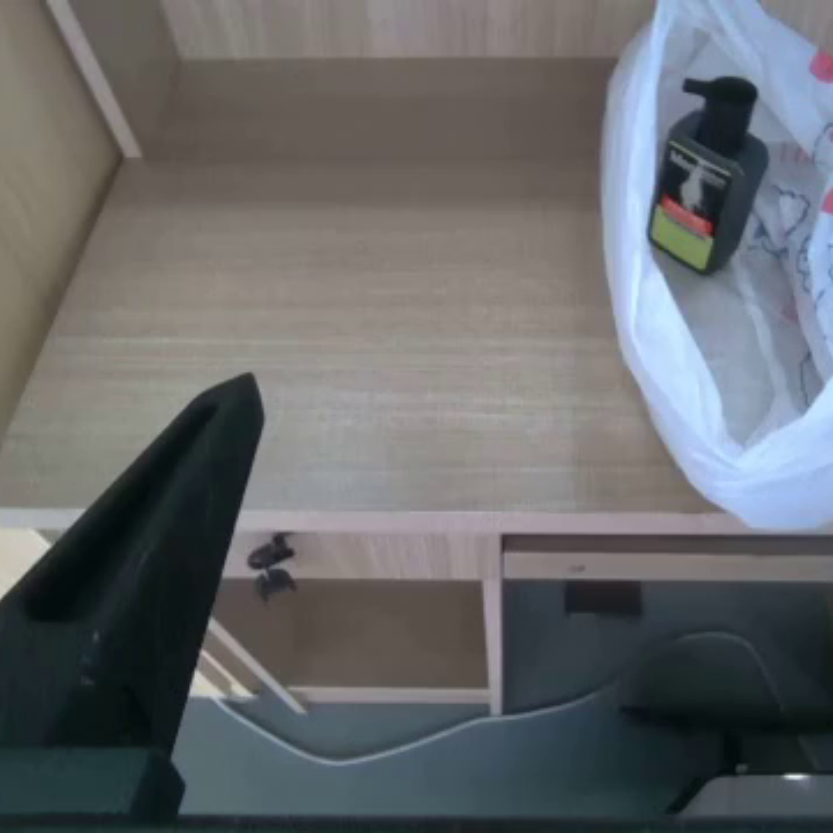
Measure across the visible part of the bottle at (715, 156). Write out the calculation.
Real span: about 13.0 cm
Edges: (684, 263), (738, 79)
Apparent span = sqrt((738 - 684)^2 + (263 - 79)^2) = 192 px
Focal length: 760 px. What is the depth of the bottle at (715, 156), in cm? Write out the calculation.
Depth = focal length * real span / apparent span = 760 * 13.0 / 192 = 51.5 cm
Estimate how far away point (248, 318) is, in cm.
53.0
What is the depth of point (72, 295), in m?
0.54
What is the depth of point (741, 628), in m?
1.14
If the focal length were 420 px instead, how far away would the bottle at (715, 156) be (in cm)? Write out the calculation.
Depth = focal length * real span / apparent span = 420 * 13.0 / 192 = 28.4 cm
